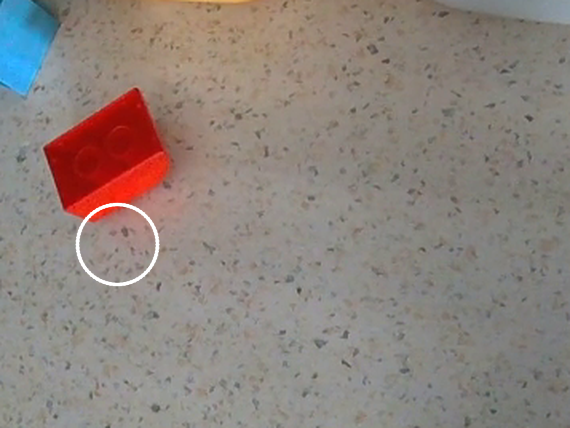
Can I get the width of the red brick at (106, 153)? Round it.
Just about 0.05 m.
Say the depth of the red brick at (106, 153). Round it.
About 0.25 m.
